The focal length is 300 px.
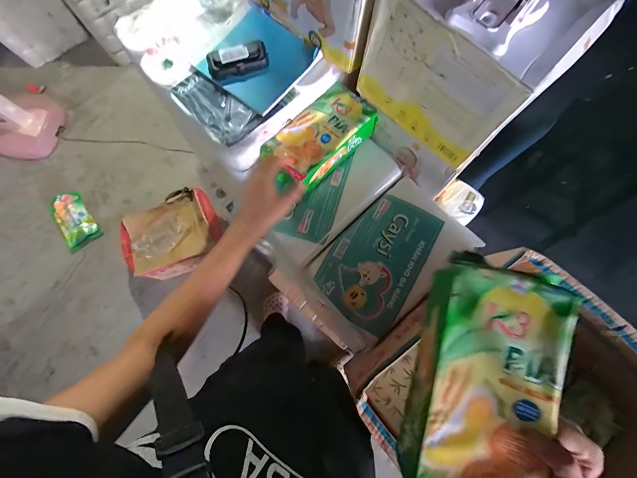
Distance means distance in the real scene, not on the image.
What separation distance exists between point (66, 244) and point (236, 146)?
1.349 m

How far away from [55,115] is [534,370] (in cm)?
208.4

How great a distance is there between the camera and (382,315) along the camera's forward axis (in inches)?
23.31

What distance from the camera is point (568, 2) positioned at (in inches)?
16.00

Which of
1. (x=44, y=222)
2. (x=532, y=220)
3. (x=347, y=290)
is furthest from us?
(x=44, y=222)

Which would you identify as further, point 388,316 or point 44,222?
point 44,222

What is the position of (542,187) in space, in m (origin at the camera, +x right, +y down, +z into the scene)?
(0.960, -0.220, 1.271)

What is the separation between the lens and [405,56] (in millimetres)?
441

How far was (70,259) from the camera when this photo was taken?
1383mm

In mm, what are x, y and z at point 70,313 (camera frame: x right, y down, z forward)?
(-1155, 345, 1382)

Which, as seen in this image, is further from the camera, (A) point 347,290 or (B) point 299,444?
(A) point 347,290

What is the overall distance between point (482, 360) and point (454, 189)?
55.6 centimetres

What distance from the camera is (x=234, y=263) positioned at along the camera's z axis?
438mm

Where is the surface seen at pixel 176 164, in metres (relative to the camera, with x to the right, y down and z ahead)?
(-0.701, -0.366, 1.466)

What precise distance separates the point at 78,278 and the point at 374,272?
1459 millimetres

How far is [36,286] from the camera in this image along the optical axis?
1.350 metres

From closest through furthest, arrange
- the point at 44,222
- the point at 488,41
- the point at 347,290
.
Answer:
the point at 488,41 < the point at 347,290 < the point at 44,222

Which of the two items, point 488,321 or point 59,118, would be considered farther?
point 59,118

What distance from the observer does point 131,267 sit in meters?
1.171

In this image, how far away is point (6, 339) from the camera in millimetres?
1345

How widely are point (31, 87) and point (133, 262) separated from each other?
134.6cm

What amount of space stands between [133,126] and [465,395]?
5.781ft

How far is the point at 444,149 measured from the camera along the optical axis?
51.3cm
